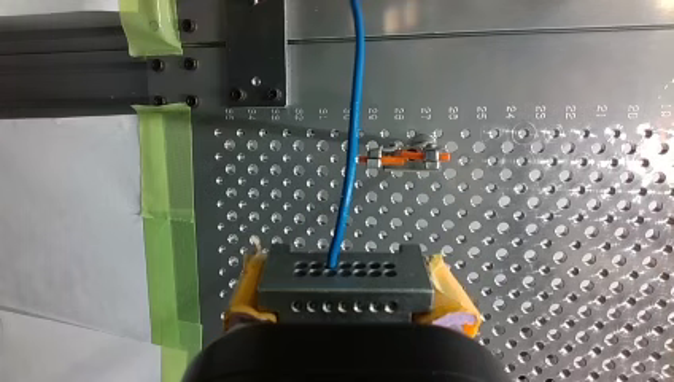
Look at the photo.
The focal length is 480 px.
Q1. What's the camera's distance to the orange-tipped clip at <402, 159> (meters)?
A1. ~0.210 m

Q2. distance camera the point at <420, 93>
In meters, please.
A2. ~0.359 m

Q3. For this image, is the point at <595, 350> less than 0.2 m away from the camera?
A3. no

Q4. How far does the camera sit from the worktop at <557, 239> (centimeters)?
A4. ~35.3 cm

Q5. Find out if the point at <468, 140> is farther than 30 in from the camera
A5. no

